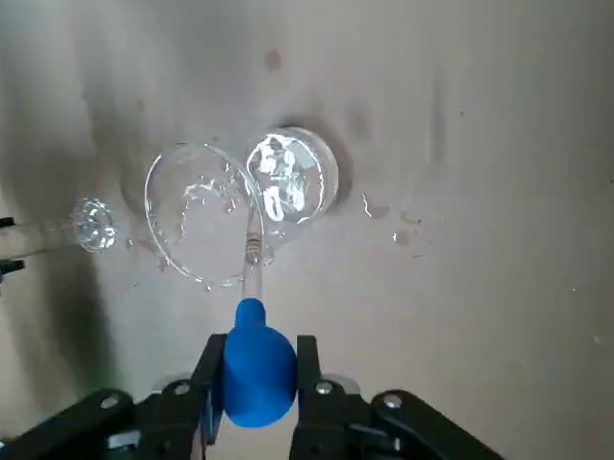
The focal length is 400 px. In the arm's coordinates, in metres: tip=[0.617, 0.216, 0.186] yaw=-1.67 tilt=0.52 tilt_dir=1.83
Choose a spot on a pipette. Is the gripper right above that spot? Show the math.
Pipette: pixel (255, 307)
Spot straight below the gripper: (387, 223)
Offset right in the picture: about -0.008 m
Offset up in the picture: about 0.016 m, ignoring height (the point only appears below the landing spot because of the viewpoint)
Picture right, in the arm's axes = (cos(yaw), sin(yaw)) = (cos(-1.67), sin(-1.67)) = (-0.099, -0.995)
Picture up, in the arm's axes = (-sin(yaw), cos(yaw)) = (0.995, -0.099)
Move = offset right * picture right + offset up * picture up = -0.008 * (-0.099, -0.995) + 0.016 * (0.995, -0.099) = (0.017, 0.006) m
Target = tip + move = (0.617, 0.216) + (0.017, 0.006) = (0.634, 0.222) m
Length of the move = sqrt(0.017^2 + 0.006^2) = 0.018 m
Lined up (within 0.02 m)? 0.018 < 0.02, so yes
